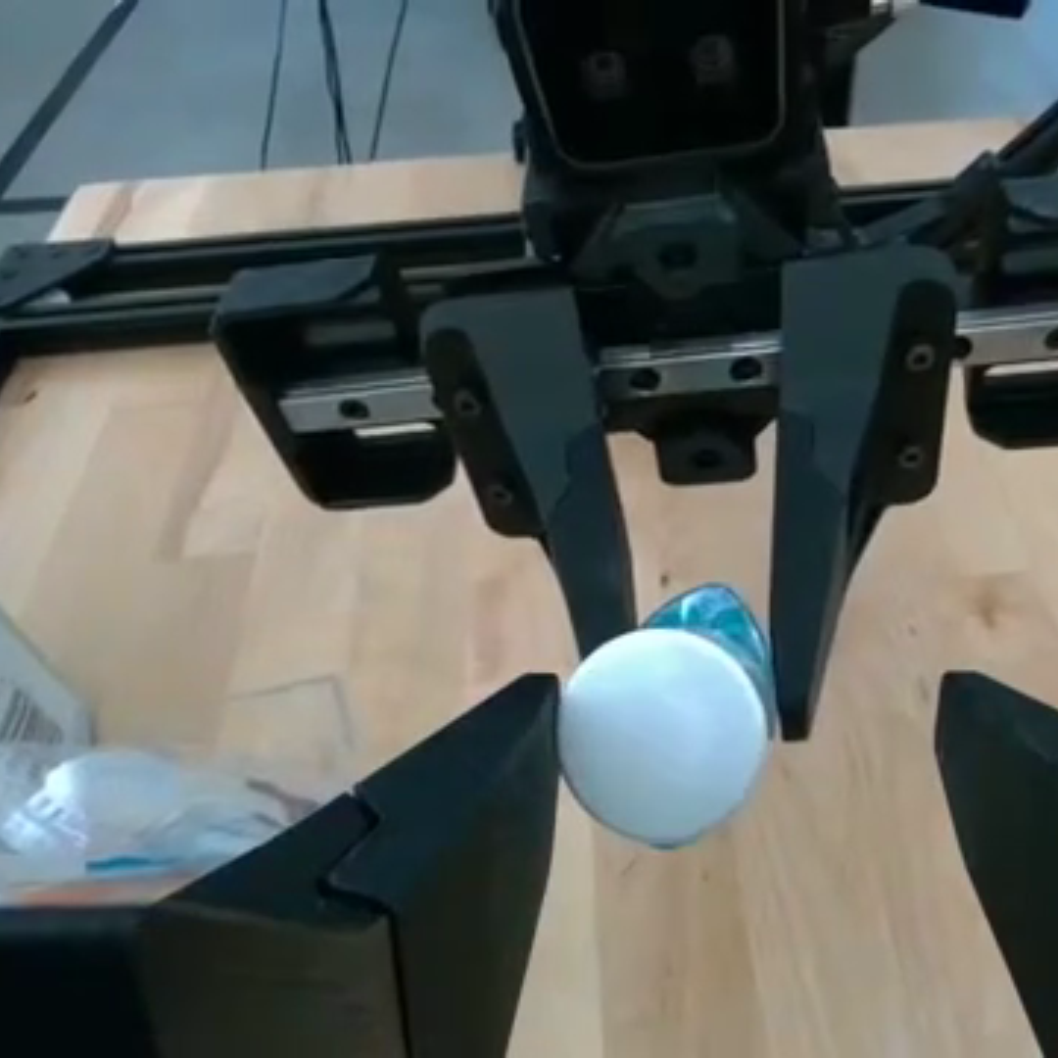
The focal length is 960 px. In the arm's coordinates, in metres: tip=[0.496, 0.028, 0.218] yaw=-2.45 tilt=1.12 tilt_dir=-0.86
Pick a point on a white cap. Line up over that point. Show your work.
White cap: at (665, 706)
Going straight down, the gripper lands at: (744, 704)
Error right in the picture ≈ -0.008 m
Error up in the picture ≈ -0.006 m
Picture right, in the arm's axes = (cos(yaw), sin(yaw)) = (cos(-2.45), sin(-2.45)) = (-0.770, -0.638)
Picture up, in the arm's axes = (-sin(yaw), cos(yaw)) = (0.638, -0.770)
Move = error right × picture right + error up × picture up = -0.008 × (-0.770, -0.638) + (-0.006) × (0.638, -0.770) = (0.002, 0.010) m
Goal = tip + move = (0.496, 0.028) + (0.002, 0.010) = (0.498, 0.038) m
Length of the move = √(0.002² + 0.010²) = 0.010 m
Already lined up (within 0.02 m)? 0.010 < 0.02, so yes
